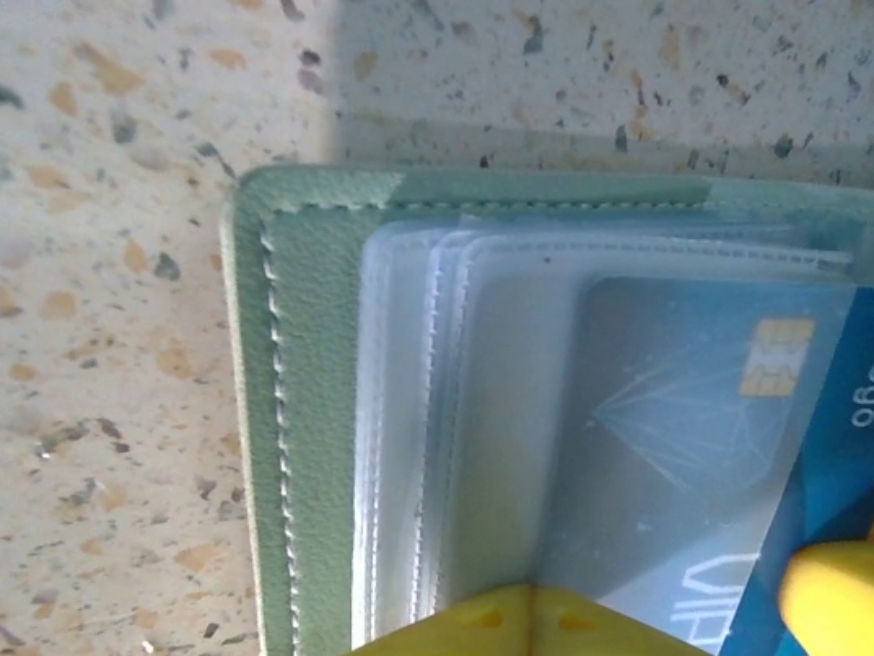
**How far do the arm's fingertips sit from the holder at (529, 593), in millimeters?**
9 millimetres

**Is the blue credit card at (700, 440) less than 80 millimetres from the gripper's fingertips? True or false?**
true

